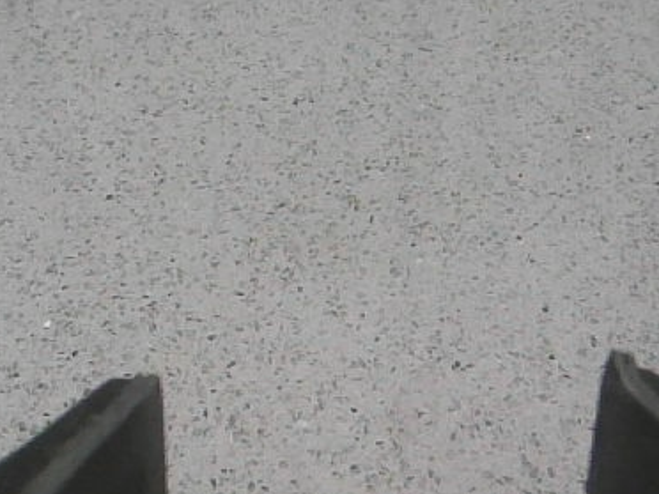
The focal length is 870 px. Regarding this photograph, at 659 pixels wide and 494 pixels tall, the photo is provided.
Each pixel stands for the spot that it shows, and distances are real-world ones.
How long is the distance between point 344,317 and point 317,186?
0.205 feet

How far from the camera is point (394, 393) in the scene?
0.293 meters

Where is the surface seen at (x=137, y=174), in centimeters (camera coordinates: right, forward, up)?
(-7.7, 35.4, 2.9)

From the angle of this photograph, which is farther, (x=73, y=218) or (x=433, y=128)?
(x=433, y=128)

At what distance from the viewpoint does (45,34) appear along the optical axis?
1.336 ft

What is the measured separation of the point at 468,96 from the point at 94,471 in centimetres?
30.9

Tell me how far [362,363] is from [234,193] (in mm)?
92

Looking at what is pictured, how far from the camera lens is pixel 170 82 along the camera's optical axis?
38.7 cm

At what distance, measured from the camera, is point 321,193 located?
1.137ft

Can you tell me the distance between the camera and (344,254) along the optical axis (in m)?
0.328

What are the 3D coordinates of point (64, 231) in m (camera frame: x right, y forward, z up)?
(-0.101, 0.338, 0.006)

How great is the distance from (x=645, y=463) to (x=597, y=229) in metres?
0.245

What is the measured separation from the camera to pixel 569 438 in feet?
0.924

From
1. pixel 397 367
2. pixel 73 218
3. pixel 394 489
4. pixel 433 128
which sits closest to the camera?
pixel 394 489

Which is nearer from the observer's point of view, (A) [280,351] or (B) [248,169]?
(A) [280,351]

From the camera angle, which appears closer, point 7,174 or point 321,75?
point 7,174

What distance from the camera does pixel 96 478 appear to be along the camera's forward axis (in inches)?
3.73

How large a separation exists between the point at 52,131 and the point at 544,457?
23.6cm

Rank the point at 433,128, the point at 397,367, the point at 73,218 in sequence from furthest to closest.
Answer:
the point at 433,128 → the point at 73,218 → the point at 397,367

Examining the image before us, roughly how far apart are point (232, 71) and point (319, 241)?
0.104 metres

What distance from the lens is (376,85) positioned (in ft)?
1.255

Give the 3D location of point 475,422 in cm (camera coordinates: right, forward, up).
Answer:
(4.8, 28.6, -5.8)

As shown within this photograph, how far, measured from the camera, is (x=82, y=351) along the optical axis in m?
0.306
